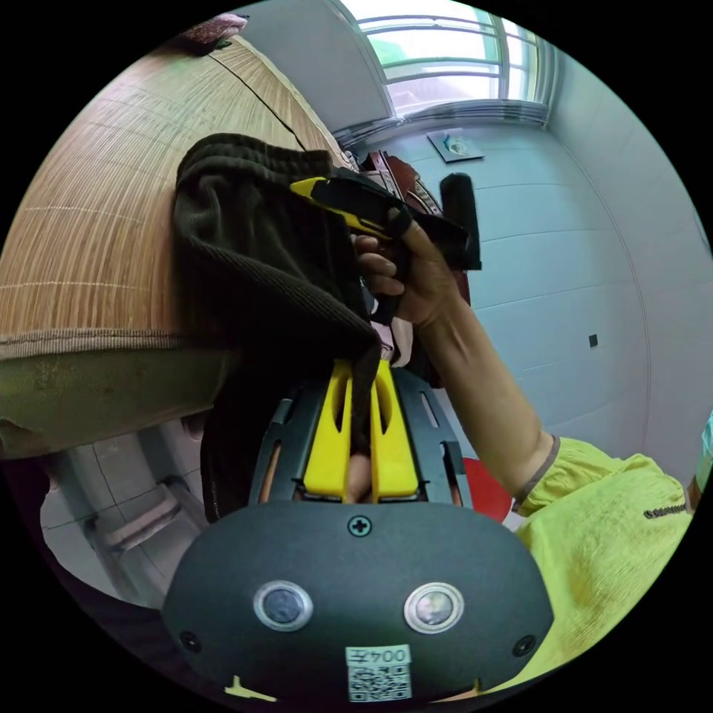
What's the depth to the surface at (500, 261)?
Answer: Approx. 1.55 metres
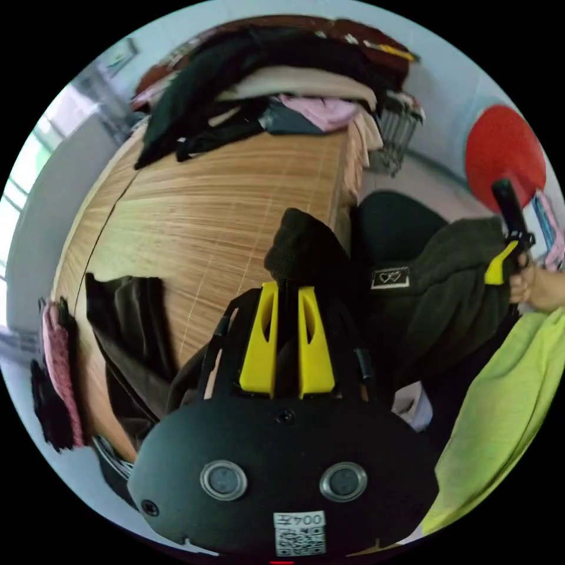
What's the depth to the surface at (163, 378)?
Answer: Approx. 0.25 metres
